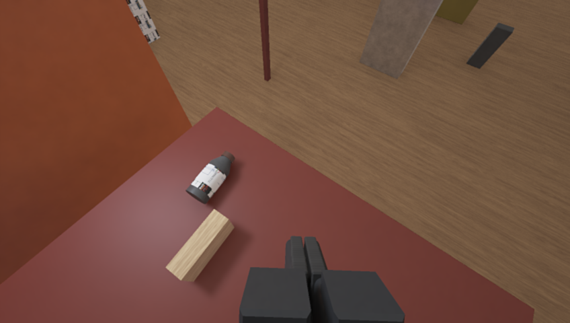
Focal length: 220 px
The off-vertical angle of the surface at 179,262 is 90°.
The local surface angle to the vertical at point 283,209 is 90°.
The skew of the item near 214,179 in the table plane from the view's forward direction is 27°.
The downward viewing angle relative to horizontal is 60°.
